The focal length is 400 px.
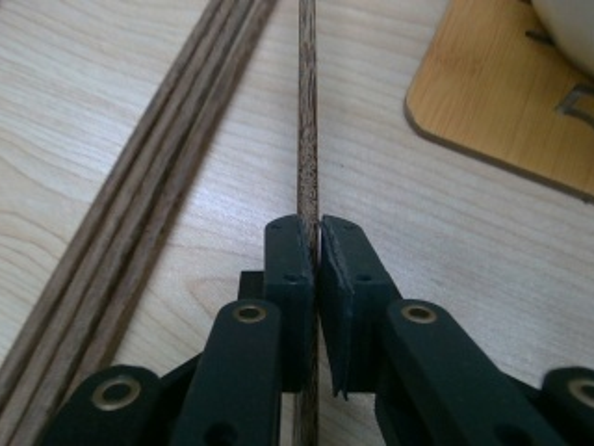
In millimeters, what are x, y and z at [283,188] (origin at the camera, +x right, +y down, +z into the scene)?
(-5, -11, 134)

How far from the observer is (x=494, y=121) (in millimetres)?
138

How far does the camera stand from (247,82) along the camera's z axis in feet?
0.483

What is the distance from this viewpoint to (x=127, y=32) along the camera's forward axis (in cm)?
15.4

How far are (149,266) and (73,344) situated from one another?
0.031 metres

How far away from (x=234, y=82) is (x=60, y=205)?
7.5cm

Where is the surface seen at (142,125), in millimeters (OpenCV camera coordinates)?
(-54, -34, 138)

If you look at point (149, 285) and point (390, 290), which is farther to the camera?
point (149, 285)

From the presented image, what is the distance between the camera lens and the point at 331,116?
0.143 m

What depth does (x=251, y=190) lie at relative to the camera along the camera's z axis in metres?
0.134

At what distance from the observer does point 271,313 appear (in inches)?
2.80

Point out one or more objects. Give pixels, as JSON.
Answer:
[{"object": "single dark wooden chopstick", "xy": [307, 112]}]

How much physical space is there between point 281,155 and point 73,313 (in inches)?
3.26

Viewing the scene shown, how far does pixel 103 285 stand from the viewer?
120 mm

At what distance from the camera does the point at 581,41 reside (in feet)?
0.395

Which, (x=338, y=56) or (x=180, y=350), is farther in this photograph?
(x=338, y=56)

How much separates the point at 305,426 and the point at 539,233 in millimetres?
96

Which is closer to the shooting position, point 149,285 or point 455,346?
point 455,346
